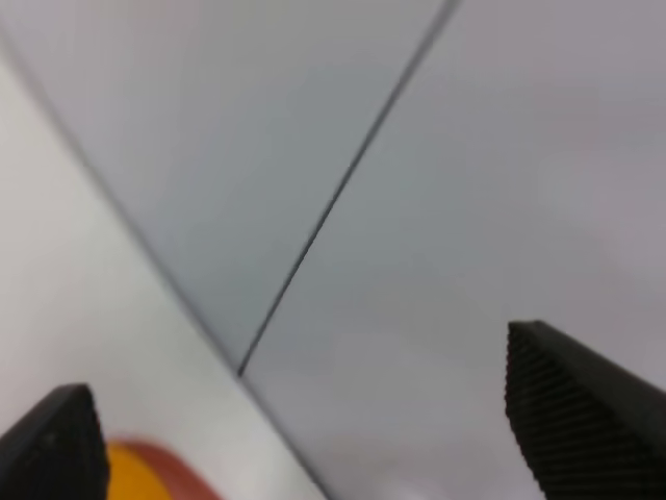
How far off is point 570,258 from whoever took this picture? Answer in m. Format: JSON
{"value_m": 0.299}

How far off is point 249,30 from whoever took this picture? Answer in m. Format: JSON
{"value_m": 0.352}

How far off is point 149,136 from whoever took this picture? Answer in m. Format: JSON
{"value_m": 0.425}

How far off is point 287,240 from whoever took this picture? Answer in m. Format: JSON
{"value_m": 0.393}

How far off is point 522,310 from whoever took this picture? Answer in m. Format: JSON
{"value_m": 0.323}

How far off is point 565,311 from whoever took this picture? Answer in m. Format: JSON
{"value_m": 0.310}

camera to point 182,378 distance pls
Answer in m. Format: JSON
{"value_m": 0.400}

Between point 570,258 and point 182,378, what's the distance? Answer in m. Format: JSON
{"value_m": 0.244}

